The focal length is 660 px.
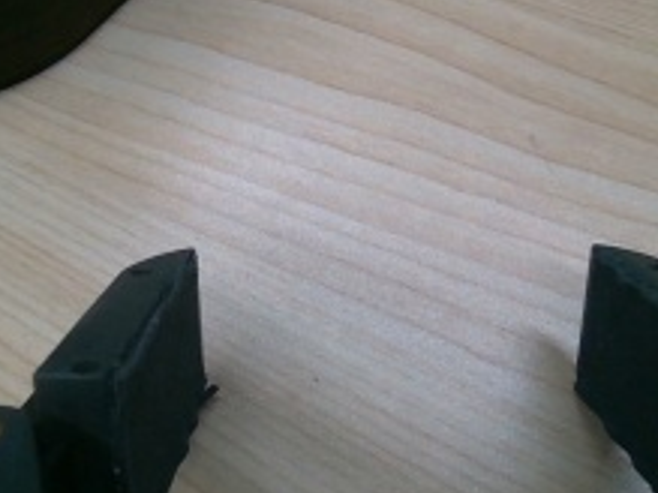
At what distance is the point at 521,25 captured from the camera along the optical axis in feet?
0.488

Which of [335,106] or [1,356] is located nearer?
[1,356]

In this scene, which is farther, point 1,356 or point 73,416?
point 1,356

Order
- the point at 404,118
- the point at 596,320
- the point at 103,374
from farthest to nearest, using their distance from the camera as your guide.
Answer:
the point at 404,118
the point at 596,320
the point at 103,374

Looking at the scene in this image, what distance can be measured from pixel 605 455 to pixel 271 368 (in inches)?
2.13

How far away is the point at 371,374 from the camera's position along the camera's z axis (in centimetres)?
10.7

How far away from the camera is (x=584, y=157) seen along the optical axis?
12.9cm

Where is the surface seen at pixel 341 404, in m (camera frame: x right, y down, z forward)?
(0.002, 0.025, 0.105)

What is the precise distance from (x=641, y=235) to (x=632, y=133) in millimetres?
25

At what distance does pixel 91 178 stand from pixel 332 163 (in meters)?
0.047

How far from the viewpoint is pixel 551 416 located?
103 mm

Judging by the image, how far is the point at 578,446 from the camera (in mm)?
101

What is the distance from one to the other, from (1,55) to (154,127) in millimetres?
34

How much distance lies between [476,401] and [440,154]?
5.0 centimetres

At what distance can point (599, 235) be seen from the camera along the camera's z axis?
0.394ft

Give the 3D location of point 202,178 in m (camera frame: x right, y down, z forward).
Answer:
(-0.025, -0.013, 0.128)

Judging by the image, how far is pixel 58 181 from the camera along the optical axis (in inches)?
5.03

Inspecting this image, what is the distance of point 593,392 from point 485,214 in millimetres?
39

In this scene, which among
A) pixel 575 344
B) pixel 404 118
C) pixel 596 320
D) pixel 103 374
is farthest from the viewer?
pixel 404 118

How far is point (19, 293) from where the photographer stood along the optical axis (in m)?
0.116

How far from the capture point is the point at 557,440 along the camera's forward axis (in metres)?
0.101

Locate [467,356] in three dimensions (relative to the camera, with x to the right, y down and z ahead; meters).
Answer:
(0.023, 0.018, 0.108)

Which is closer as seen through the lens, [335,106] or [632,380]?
[632,380]
